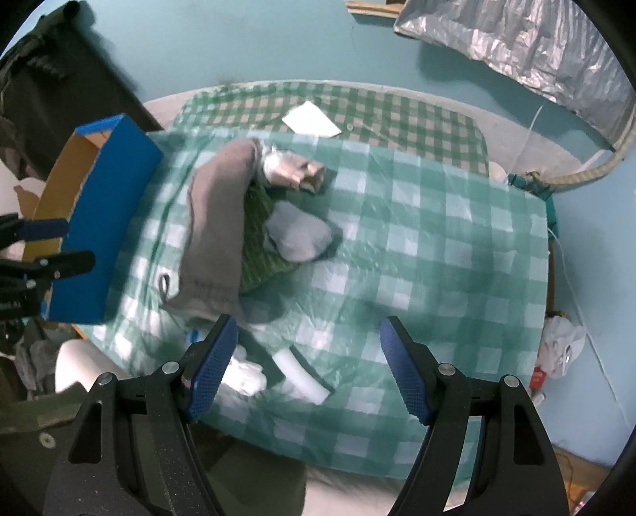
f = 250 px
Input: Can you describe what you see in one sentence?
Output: My two gripper jaws are over a table with a green and white checked cover, with cloth items and small white objects on it and an open blue box at its left.
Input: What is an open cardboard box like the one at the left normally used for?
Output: Storing or carrying things
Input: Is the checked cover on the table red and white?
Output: No, the checked cover is green and white.
Input: Depth-wise, how much farther is the blue cardboard box at (x=107, y=222) than the point at (x=301, y=374), in cm? Just the number.
Output: 4
Input: For this image, determine the depth of the point at (x=217, y=222). Measure in cm. Just the number.
Output: 22
Input: Work out whether the surface at (x=413, y=72) or the surface at (x=139, y=298) is the more distant one.
Output: surface at (x=413, y=72)
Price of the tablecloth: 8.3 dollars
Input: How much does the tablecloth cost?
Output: The tablecloth costs 8.3 dollars.
